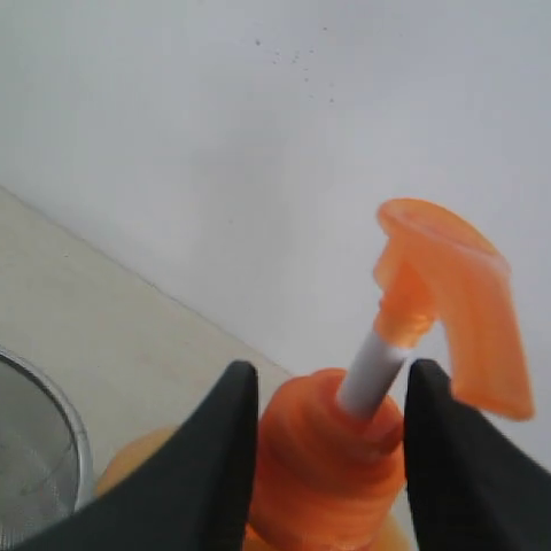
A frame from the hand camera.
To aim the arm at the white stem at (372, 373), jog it 8 mm to the right and 8 mm up.
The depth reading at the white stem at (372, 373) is 117 mm.
